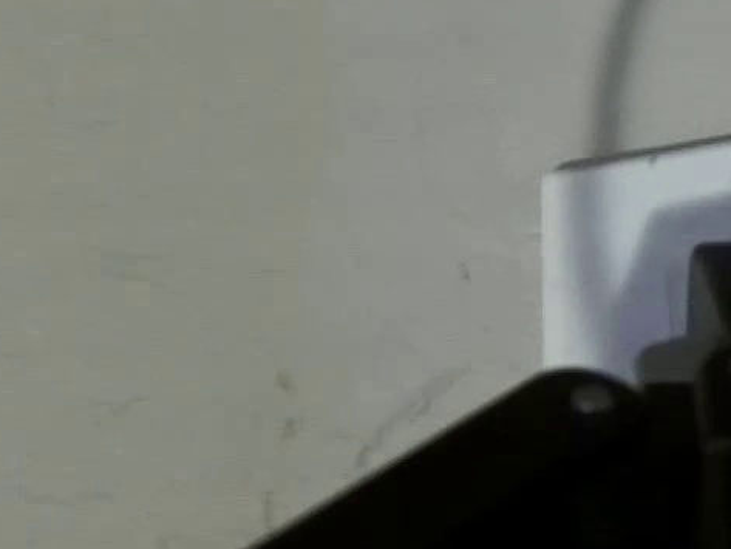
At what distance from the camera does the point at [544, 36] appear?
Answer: Approximately 9.6 in.
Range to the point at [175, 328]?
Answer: Approximately 9.2 in.
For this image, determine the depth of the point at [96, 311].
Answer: Approximately 9.7 in.
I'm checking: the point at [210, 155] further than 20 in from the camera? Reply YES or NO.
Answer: NO.
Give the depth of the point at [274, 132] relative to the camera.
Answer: Approximately 10.1 in.
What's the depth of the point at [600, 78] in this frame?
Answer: Approximately 9.1 in.
